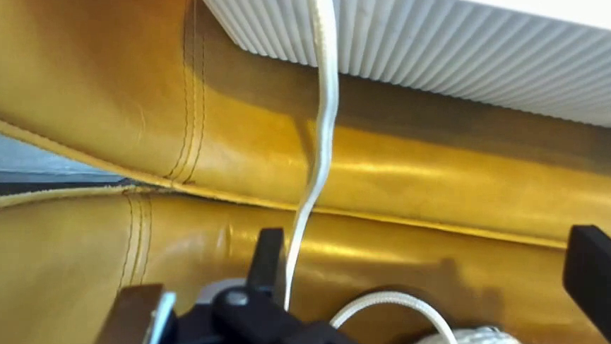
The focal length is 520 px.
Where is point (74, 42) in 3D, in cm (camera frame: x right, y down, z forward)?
(-9.0, -5.0, 21.0)

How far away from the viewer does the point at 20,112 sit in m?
0.196

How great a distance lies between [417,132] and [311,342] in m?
0.241

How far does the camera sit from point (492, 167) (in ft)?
1.027

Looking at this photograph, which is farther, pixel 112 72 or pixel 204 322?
pixel 112 72

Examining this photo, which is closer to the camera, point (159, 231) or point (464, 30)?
point (464, 30)

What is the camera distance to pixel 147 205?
0.969 ft

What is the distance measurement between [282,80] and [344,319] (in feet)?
0.492

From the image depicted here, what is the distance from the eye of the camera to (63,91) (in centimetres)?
20.8

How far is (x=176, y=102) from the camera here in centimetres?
27.6

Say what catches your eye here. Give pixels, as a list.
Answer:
- thin cord (328, 78)

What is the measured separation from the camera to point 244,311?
111mm

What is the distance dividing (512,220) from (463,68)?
4.69 inches

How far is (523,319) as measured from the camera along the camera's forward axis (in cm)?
31.2

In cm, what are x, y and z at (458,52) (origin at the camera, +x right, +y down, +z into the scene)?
(6.5, -5.0, 21.7)

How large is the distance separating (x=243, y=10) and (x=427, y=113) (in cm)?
14.4

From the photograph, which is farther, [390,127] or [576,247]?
[390,127]

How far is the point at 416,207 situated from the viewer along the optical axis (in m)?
0.314
